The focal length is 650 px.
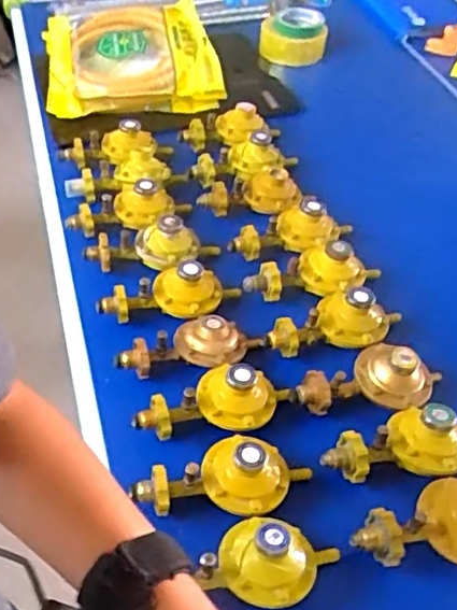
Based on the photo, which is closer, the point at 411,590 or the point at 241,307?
the point at 411,590

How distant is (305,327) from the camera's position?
76.8 cm

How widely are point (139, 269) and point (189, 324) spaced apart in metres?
0.147

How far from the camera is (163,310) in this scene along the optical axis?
78.4 cm

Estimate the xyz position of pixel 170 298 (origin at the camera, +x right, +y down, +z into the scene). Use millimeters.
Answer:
(-69, -7, 772)

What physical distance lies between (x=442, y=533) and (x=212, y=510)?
207 millimetres

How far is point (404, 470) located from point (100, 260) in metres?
0.447

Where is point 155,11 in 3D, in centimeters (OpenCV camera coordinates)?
(-12.9, -51.0, 116.6)

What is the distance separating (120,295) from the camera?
2.552 ft

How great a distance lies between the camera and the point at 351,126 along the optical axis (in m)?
1.259

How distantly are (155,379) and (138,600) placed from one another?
0.444 meters

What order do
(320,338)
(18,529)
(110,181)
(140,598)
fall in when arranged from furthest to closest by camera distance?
(110,181), (320,338), (18,529), (140,598)

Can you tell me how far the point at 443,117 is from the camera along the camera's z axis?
3.868 feet

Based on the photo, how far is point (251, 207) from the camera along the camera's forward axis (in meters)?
0.942

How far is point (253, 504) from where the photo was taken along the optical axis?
0.600 m

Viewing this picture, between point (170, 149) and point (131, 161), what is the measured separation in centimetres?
10.5

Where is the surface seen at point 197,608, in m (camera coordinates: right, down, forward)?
(-0.014, 0.141, 0.294)

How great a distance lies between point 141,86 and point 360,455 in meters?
0.724

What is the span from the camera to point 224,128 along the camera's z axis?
1.061 m

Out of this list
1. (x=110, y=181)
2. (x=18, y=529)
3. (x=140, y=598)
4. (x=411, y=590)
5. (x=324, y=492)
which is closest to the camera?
(x=140, y=598)

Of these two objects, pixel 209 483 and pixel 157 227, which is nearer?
pixel 209 483

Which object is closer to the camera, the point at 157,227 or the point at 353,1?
the point at 157,227

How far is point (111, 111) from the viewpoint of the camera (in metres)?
1.105
